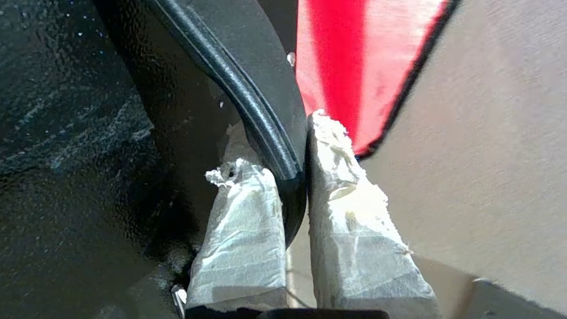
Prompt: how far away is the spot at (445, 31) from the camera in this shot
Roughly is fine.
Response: around 0.28 m

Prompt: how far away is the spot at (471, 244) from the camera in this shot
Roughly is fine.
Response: around 0.39 m

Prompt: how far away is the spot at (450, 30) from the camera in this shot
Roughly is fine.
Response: around 0.28 m

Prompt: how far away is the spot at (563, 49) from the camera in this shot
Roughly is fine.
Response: around 0.25 m

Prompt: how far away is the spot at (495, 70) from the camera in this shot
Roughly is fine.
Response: around 0.28 m

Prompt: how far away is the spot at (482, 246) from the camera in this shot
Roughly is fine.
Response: around 0.38 m

